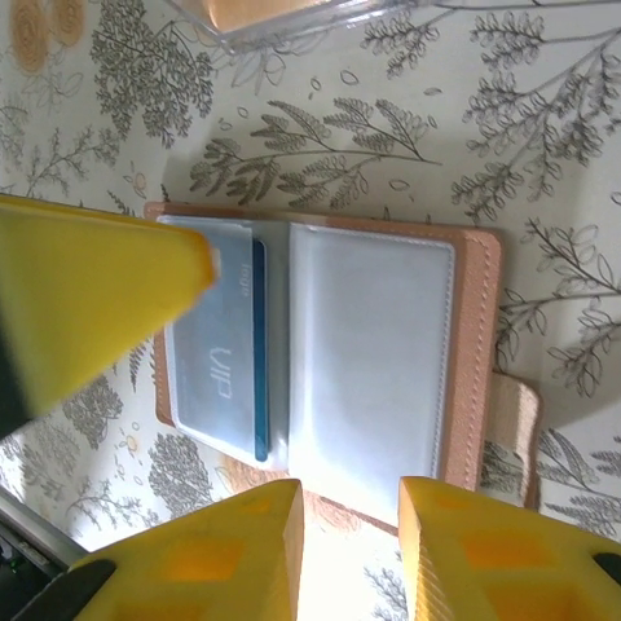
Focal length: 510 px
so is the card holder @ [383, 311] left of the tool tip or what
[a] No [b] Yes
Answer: [a]
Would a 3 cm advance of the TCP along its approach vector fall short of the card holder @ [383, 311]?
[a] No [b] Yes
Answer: [b]
